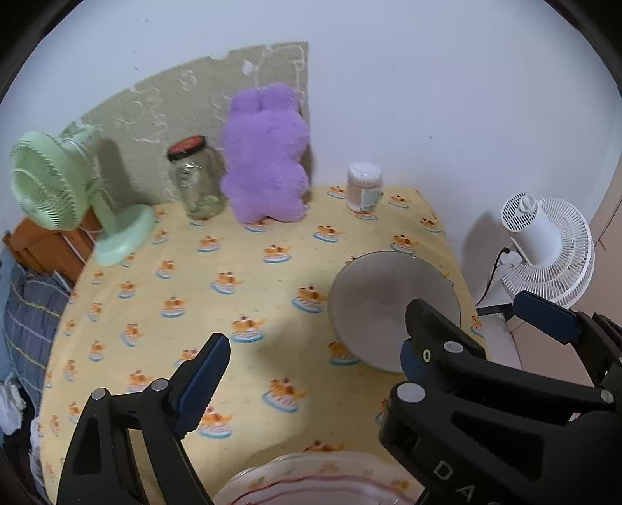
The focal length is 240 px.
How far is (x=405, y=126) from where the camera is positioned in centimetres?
34.5

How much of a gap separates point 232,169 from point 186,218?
5.70 inches

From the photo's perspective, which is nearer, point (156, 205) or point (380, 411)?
point (380, 411)

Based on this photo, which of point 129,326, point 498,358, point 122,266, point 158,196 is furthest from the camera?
point 498,358

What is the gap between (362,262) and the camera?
230mm

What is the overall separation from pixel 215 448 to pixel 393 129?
0.52 meters

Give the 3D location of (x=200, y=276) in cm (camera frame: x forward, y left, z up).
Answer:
(31.0, 16.0, -0.7)

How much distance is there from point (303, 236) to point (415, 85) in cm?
32.6

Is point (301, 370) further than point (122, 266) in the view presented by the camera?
No

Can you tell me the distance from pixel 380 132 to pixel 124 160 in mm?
519

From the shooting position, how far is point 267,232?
0.36 meters

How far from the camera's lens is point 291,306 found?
279 millimetres

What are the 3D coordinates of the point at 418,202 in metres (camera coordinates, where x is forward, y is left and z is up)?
(0.404, -0.197, 0.129)

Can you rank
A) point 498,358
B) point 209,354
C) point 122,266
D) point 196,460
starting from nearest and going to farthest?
point 209,354, point 196,460, point 122,266, point 498,358

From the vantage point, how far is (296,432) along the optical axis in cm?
19.1

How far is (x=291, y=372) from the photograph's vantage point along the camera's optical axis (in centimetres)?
23.0

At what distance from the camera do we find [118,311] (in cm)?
27.3

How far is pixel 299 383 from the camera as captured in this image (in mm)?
222

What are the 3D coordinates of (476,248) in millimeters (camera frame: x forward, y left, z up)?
(589, -485, 68)

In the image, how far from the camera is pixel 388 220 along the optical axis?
369 millimetres

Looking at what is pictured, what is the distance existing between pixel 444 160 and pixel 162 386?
0.53 meters

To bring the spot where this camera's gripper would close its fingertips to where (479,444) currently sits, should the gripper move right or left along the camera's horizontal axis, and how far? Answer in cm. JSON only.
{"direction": "right", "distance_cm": 3.8}

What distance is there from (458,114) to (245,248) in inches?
17.64

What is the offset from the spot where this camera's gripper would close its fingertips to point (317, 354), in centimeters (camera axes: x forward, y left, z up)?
(11.2, -0.4, -5.3)

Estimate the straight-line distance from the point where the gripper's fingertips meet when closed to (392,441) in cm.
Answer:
8.3

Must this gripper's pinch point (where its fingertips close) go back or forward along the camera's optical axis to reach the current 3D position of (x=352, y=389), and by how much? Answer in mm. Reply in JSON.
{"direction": "forward", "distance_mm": 86}
